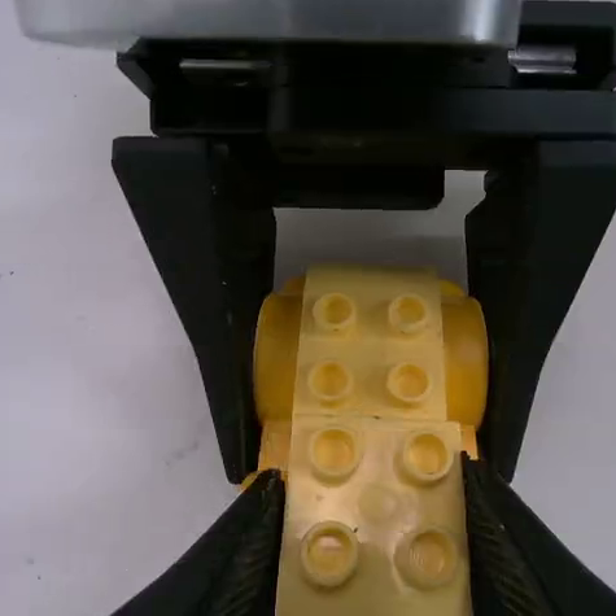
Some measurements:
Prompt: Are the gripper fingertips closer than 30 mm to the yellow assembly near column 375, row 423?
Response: Yes

